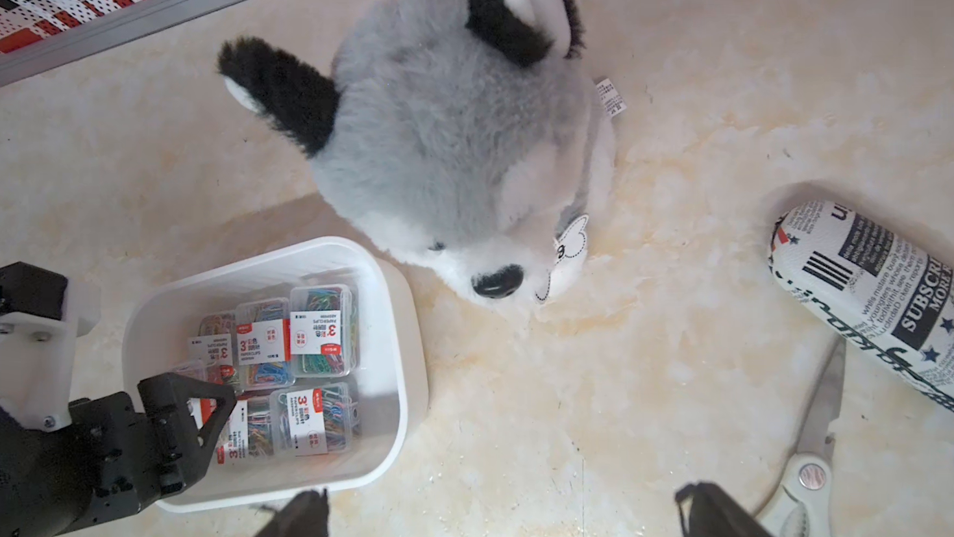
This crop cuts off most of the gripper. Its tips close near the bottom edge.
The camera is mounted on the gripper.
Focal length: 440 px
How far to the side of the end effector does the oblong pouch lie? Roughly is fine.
I'd say 23 cm to the right.
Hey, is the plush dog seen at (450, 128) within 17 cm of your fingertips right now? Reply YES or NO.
YES
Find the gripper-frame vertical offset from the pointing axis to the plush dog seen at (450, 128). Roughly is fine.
It's 7 cm up in the gripper's frame.
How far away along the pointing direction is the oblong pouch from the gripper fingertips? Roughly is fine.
16 cm forward.
